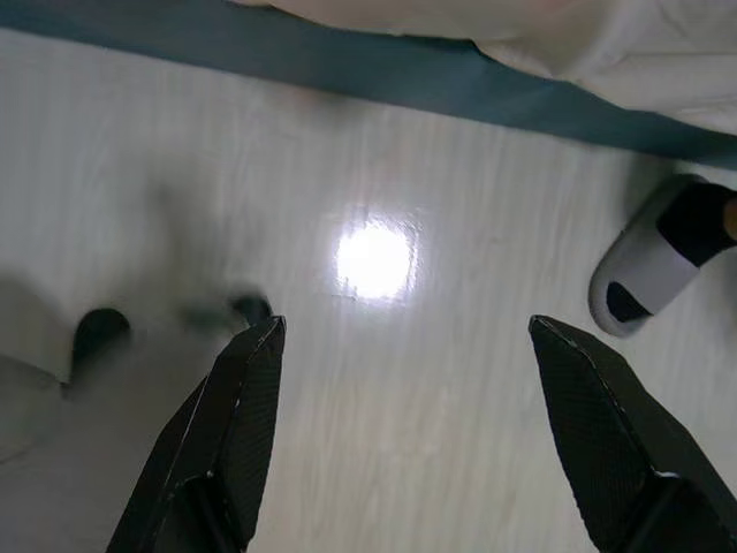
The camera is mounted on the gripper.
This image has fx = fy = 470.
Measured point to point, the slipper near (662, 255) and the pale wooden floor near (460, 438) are thirty-six centimetres apart.
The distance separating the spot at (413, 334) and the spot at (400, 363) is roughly four centimetres.
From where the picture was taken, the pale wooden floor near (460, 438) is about sixty-six centimetres away.
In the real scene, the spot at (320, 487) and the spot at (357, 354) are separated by nineteen centimetres, point to point.
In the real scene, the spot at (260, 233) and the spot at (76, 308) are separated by twenty-four centimetres, point to point.
